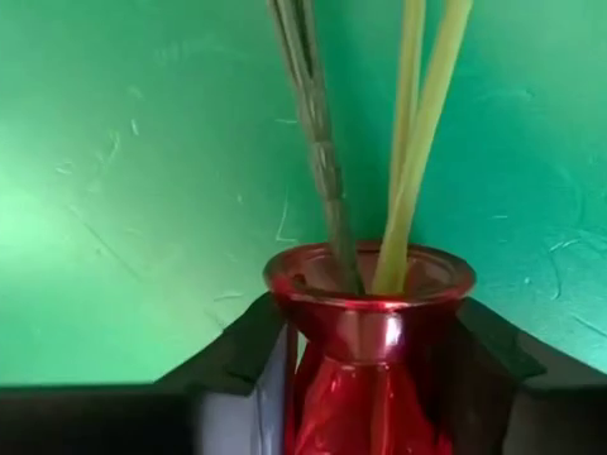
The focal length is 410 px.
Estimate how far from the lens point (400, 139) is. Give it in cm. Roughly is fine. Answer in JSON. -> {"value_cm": 9}
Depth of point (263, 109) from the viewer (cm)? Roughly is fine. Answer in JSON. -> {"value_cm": 10}
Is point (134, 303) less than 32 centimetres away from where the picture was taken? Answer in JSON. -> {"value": true}
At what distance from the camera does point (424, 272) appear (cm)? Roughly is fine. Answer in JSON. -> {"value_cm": 10}
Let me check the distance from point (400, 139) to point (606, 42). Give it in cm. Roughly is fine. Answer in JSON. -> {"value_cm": 4}
